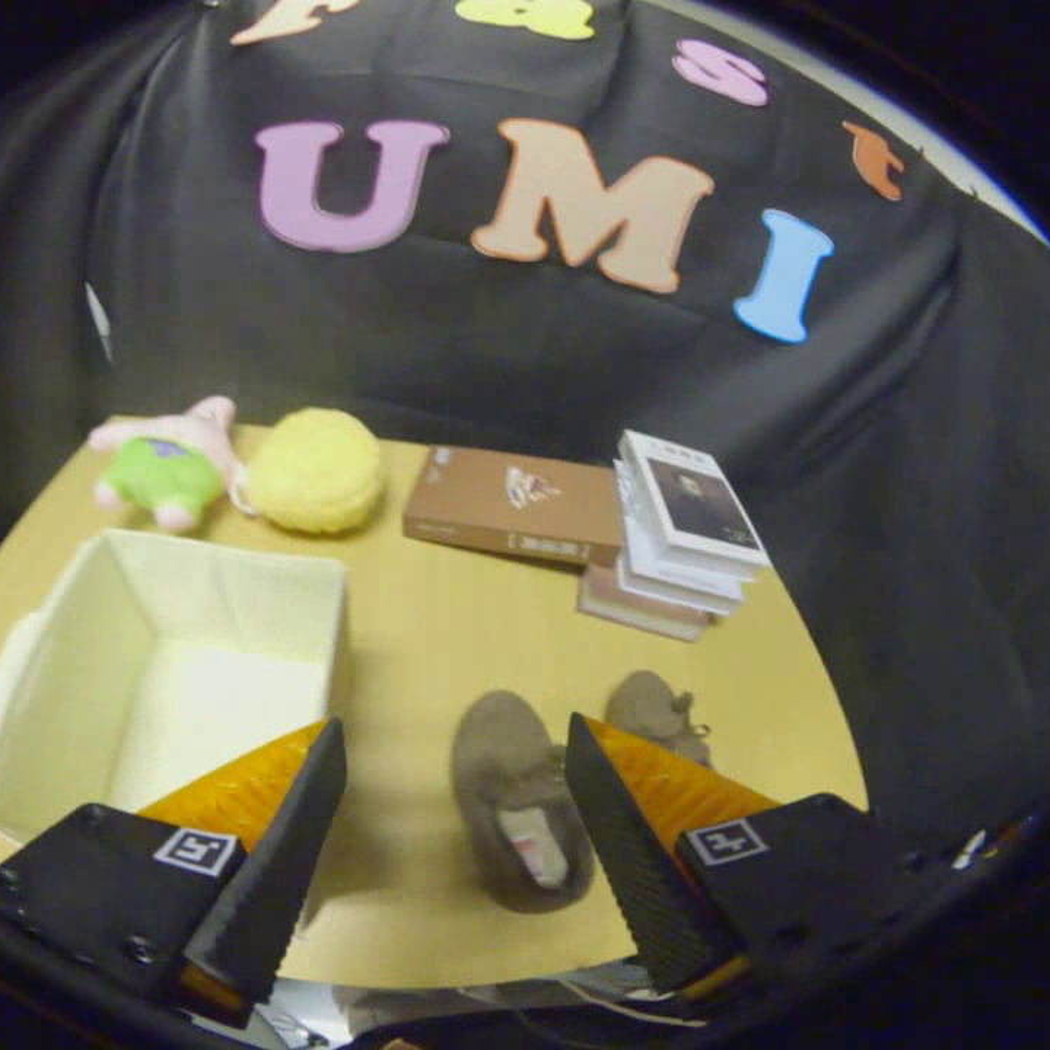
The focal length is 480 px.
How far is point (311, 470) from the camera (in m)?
0.50
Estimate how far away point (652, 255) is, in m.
0.63
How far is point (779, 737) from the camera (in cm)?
44.4
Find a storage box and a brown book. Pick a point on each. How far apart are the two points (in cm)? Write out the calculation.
Storage box: at (174, 661), depth ≈ 36.9 cm
Brown book: at (498, 500), depth ≈ 59.7 cm
Offset across the image ≈ 35.9 cm
Depth offset = 59.7 − 36.9 = 22.8 cm
Distance = √(offset across the image² + depth offset²) = √(35.9² + 22.8²) = 42.5 cm
